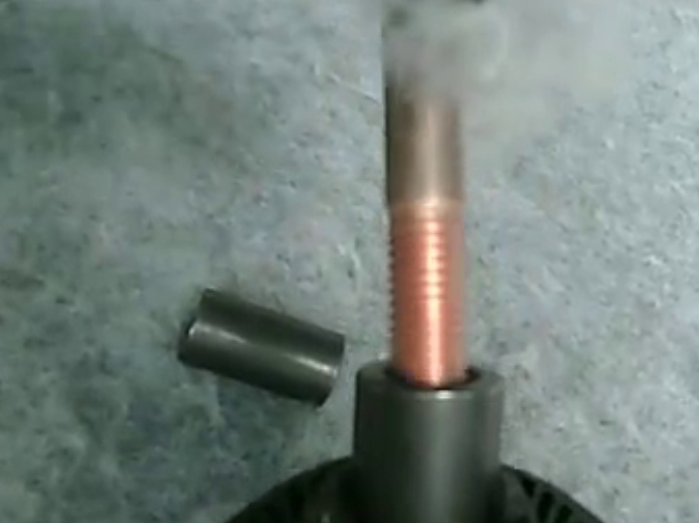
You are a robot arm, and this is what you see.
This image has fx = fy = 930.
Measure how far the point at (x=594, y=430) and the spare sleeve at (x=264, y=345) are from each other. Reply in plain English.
Close to 3.6 inches.

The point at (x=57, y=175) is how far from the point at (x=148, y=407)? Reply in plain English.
Somewhere around 2.5 inches.

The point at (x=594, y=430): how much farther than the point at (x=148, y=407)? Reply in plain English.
Depth difference is 1.5 inches.

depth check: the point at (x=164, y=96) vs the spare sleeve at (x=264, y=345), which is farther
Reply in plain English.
I'd go with the point at (x=164, y=96).

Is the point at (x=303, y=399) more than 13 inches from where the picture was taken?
no

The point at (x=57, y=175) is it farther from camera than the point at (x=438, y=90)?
yes

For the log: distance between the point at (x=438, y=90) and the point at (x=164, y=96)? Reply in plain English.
roughly 5.6 inches

